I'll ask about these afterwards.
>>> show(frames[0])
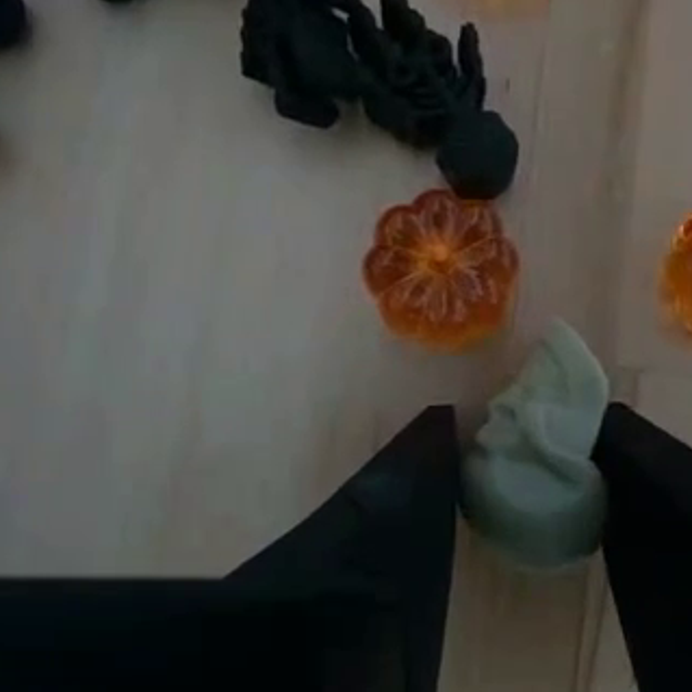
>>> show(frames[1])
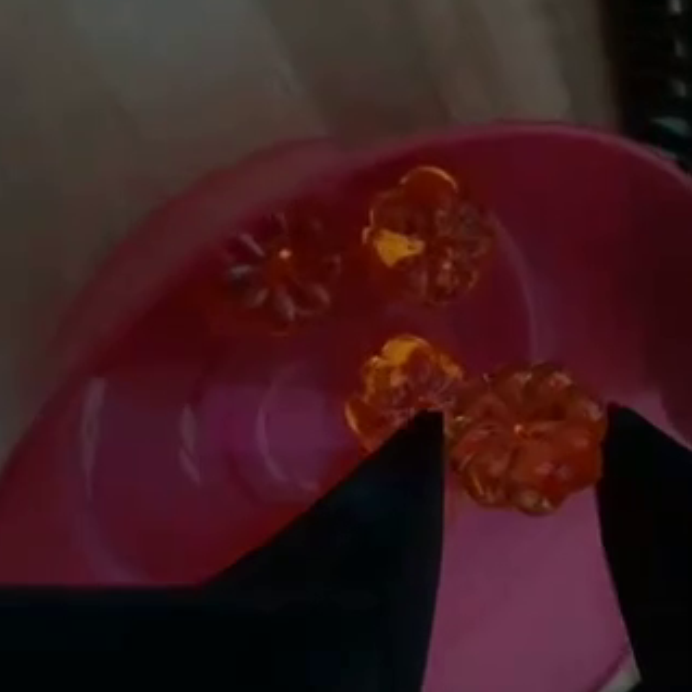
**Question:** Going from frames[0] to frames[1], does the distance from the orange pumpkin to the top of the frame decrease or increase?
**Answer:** Increase

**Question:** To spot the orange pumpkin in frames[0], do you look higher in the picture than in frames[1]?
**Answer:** Yes

